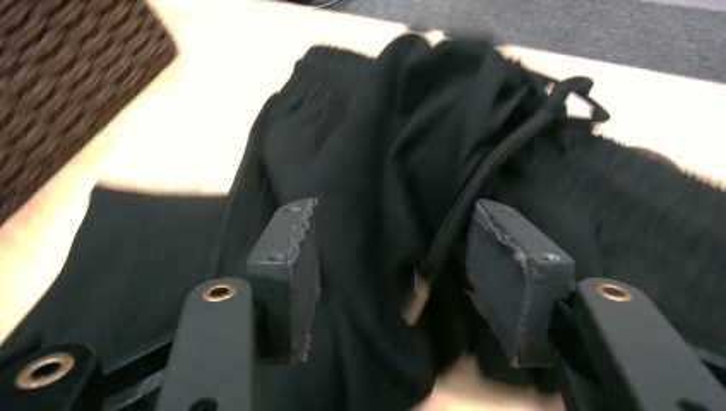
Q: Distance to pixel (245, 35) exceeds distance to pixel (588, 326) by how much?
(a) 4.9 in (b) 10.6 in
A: b
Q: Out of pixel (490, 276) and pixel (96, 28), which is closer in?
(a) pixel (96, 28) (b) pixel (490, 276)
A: b
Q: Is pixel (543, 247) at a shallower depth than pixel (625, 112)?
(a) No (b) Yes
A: b
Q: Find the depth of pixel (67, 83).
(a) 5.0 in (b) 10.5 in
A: b
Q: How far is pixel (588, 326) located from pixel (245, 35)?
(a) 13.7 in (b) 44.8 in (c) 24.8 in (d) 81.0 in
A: a
